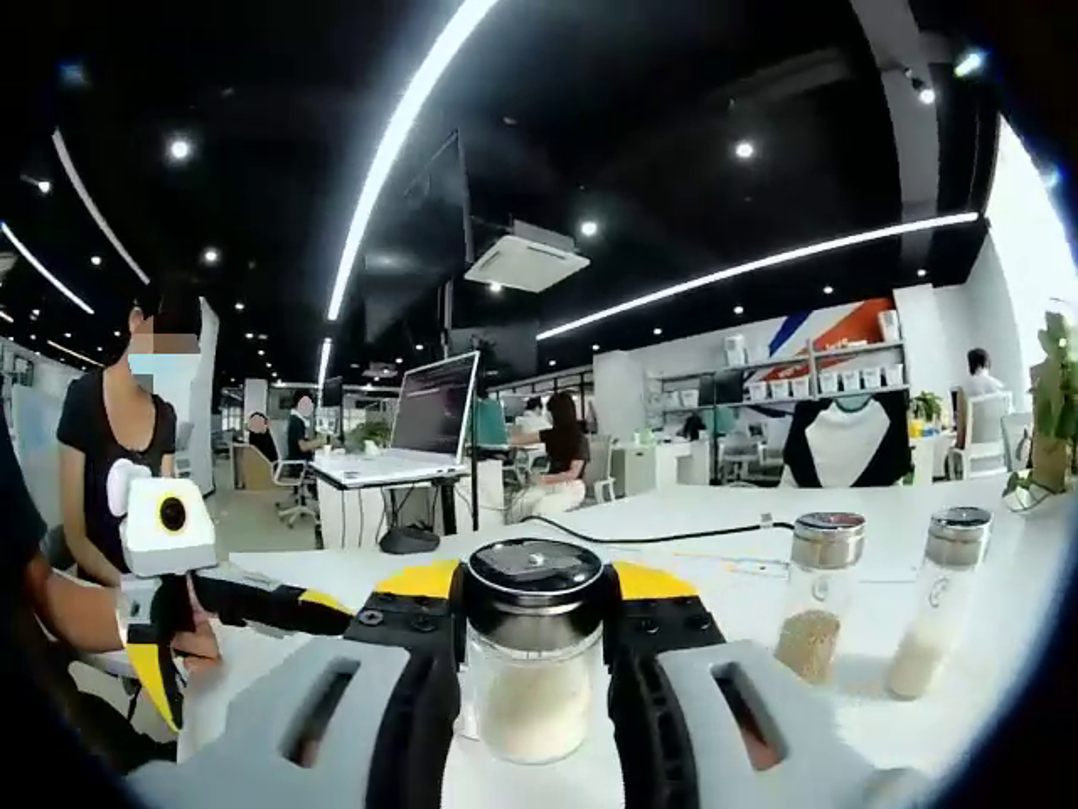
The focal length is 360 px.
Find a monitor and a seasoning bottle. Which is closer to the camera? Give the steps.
Monitor: at (435, 391), depth ≈ 81.5 cm
Seasoning bottle: at (814, 590), depth ≈ 14.3 cm
Compare the depths: 14.3 < 81.5
Closer to the camera: seasoning bottle
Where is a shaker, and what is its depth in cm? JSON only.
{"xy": [533, 590], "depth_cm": 8.8}
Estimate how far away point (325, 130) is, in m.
1.673
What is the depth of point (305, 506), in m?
2.950
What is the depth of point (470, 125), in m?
1.950
